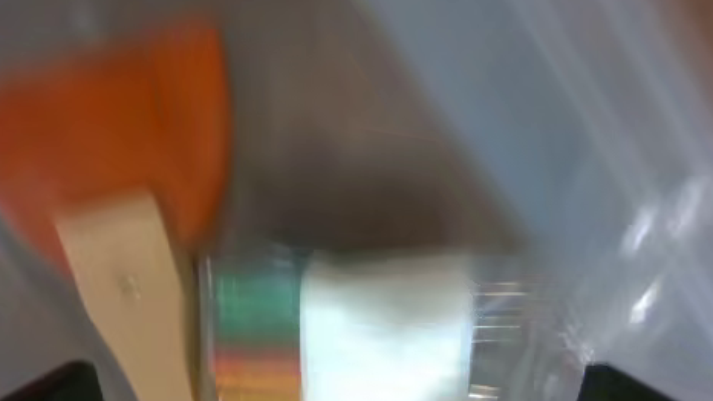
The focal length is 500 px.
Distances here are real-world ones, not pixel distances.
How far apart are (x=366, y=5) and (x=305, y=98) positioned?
38mm

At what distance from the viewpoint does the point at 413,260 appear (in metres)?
0.180

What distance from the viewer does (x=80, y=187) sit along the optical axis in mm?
164

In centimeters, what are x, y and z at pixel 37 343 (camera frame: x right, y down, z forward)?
(-11.7, 5.3, 17.5)

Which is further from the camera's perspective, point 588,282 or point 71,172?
point 588,282

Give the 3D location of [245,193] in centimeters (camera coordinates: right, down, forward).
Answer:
(-3.9, -0.2, 17.4)

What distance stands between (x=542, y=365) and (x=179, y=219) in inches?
5.64

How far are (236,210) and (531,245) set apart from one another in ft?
0.351

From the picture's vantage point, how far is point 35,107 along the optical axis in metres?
0.162

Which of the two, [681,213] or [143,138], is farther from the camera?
[681,213]

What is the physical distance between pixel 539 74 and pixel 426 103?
0.134ft

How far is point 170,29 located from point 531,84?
126 mm

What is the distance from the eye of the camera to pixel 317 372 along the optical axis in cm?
14.8

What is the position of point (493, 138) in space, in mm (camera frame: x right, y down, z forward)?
(48, -22, 177)

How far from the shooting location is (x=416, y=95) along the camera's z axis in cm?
17.4

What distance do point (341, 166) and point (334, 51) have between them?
0.129 ft

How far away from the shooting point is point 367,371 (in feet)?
0.484

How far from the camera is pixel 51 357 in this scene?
0.578 ft

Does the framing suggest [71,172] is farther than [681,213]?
No

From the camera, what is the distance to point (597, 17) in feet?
0.573

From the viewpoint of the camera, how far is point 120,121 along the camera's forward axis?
0.537 ft
